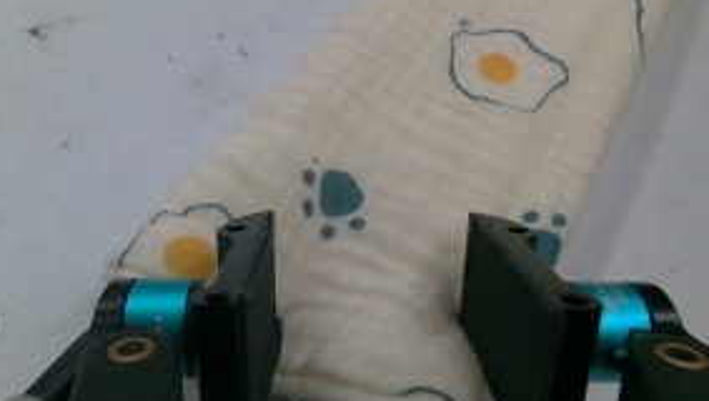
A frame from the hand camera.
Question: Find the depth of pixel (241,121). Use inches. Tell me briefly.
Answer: Measured from the camera, pixel (241,121) is 5.5 in away.

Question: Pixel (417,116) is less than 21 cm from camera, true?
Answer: Yes.

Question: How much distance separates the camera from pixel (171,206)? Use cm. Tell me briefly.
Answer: In camera coordinates, pixel (171,206) has a depth of 10.9 cm.

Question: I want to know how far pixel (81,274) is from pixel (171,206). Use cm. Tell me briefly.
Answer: The direct distance between pixel (81,274) and pixel (171,206) works out to 2.7 cm.

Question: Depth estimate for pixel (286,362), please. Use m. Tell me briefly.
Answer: Relative to the camera, pixel (286,362) sits at a depth of 0.088 m.

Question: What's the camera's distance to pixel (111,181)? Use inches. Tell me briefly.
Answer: The estimated depth of pixel (111,181) from the camera is 5.0 in.

